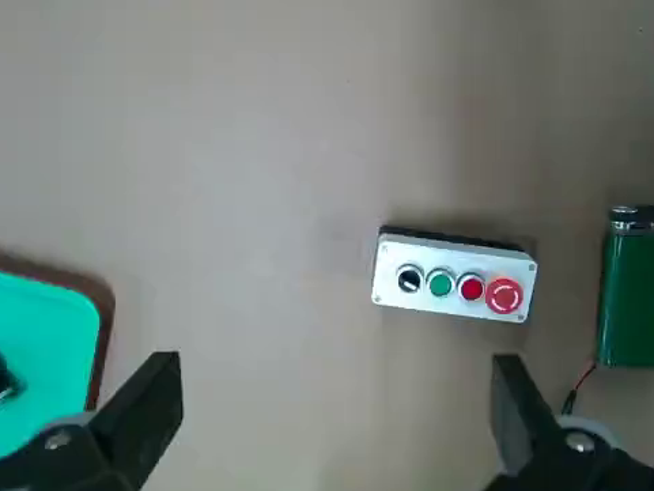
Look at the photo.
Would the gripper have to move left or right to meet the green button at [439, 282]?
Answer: right
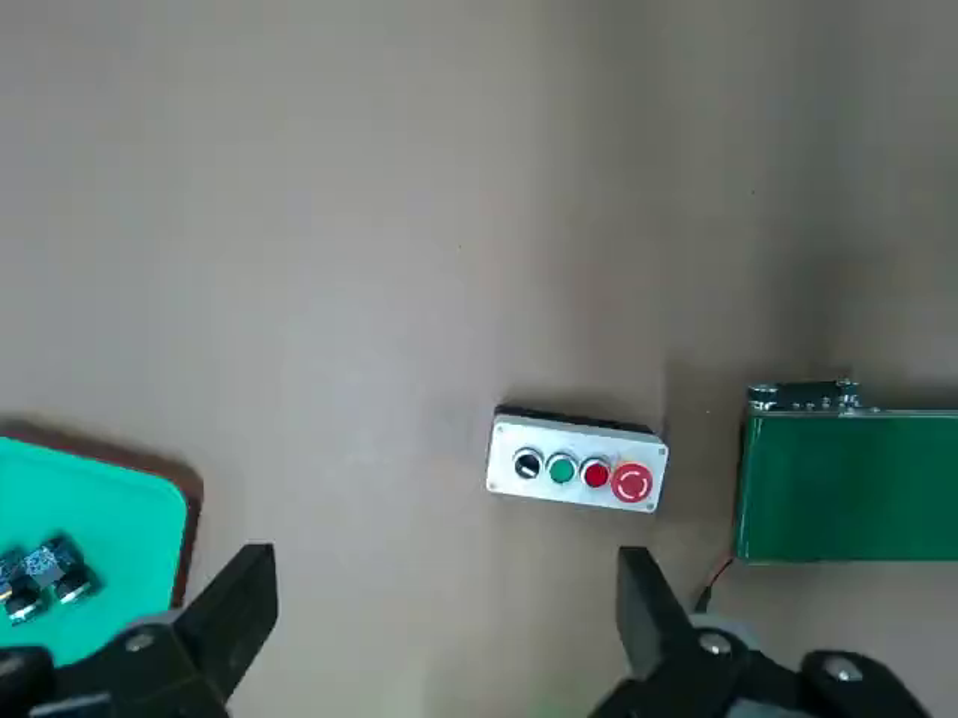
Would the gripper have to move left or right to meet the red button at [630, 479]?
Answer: right
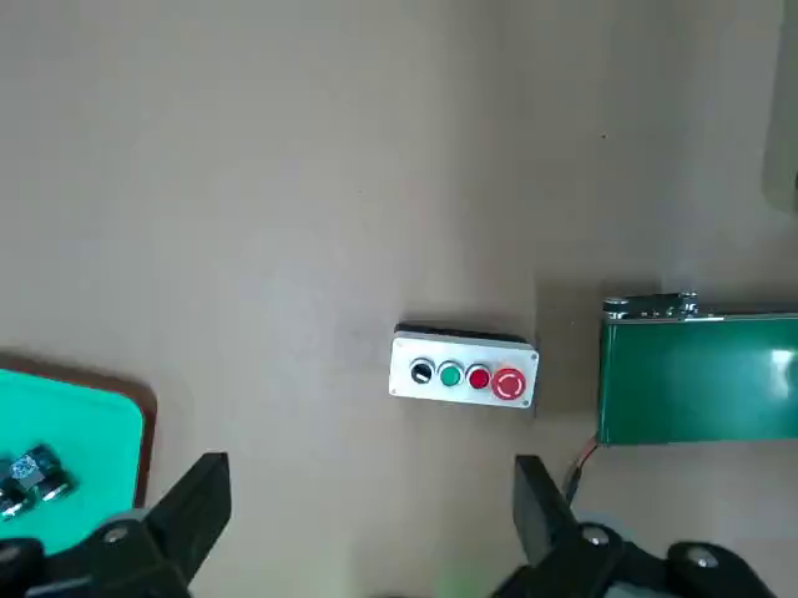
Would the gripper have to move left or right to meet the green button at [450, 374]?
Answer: right
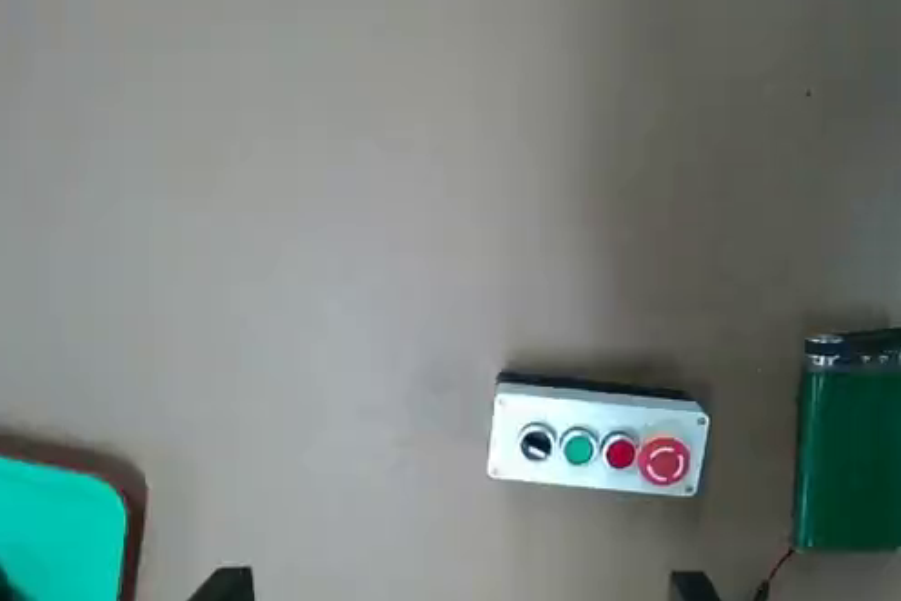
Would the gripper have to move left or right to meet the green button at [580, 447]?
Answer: right
